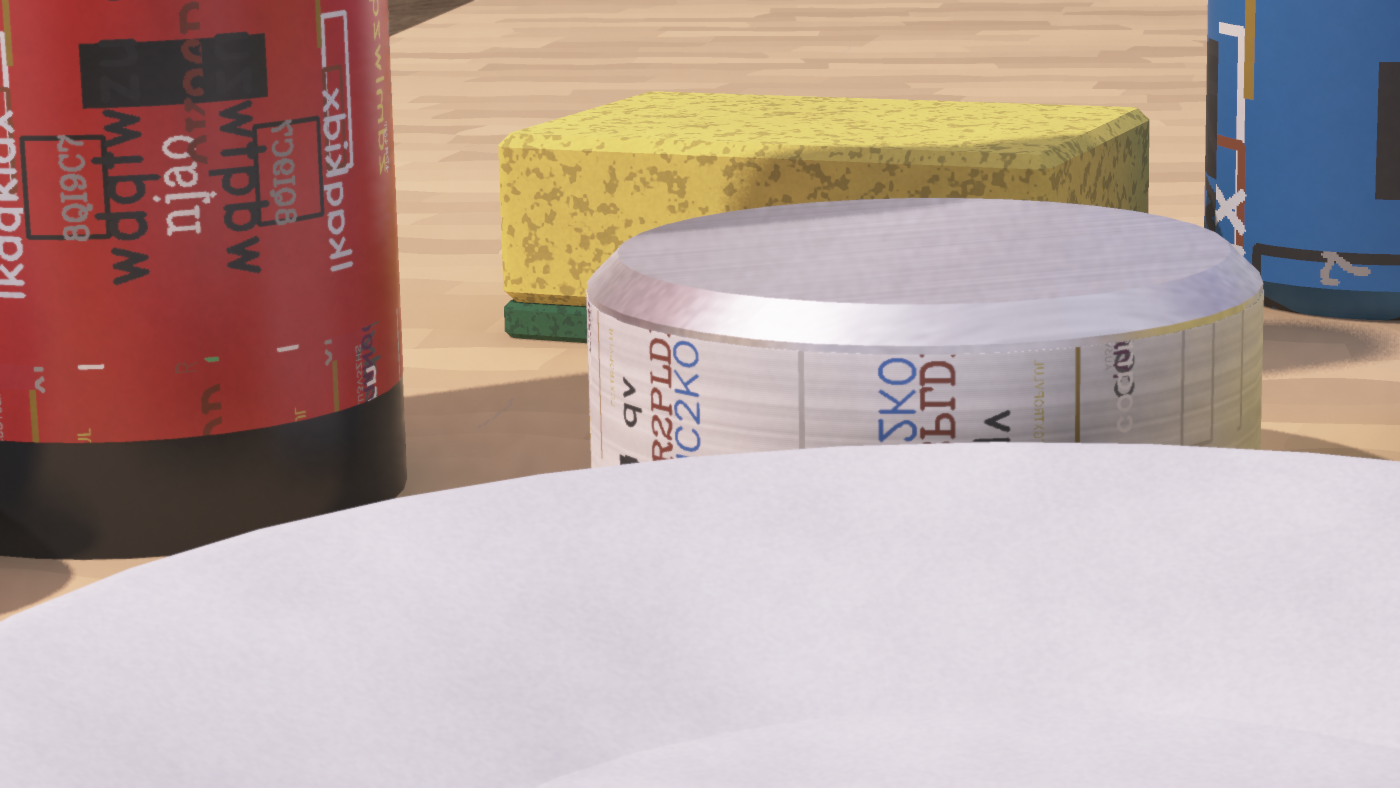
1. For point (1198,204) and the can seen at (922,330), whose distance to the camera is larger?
I'd go with point (1198,204).
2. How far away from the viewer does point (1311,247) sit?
Approximately 506 millimetres.
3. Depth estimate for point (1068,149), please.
Looks like 479 millimetres.
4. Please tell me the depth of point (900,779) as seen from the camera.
Approximately 285 millimetres.
